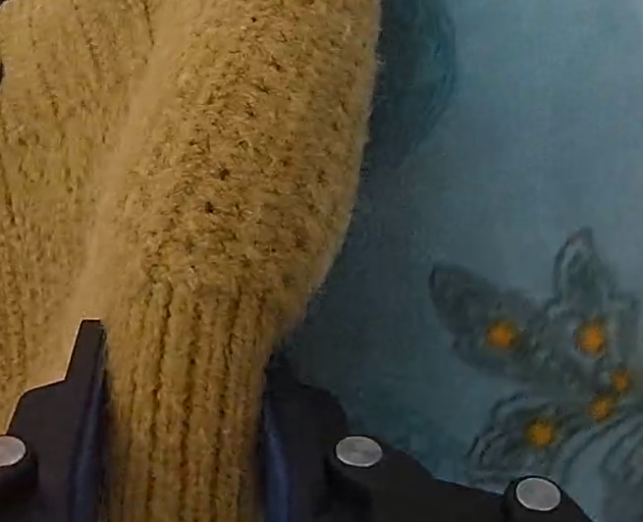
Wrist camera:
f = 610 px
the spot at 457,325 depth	165 millimetres
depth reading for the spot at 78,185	224 millimetres
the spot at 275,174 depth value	117 millimetres
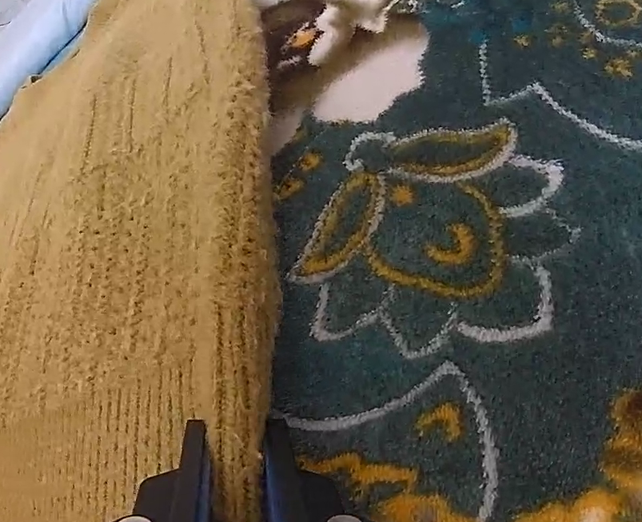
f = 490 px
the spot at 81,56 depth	386 millimetres
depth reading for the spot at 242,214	146 millimetres
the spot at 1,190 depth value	358 millimetres
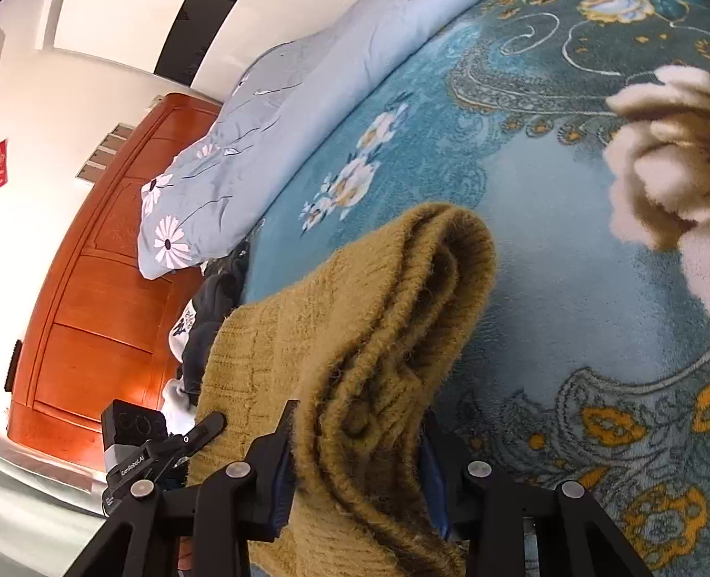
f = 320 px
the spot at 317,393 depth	93 millimetres
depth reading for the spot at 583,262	122 millimetres
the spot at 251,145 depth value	844 millimetres
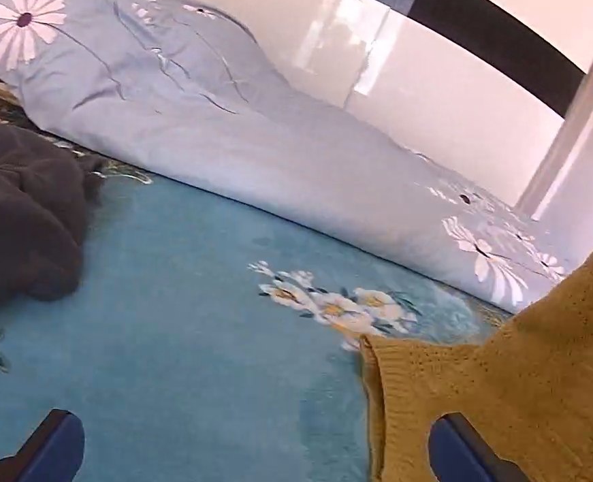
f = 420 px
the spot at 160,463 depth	244 millimetres
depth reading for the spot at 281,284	511 millimetres
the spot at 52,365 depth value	269 millimetres
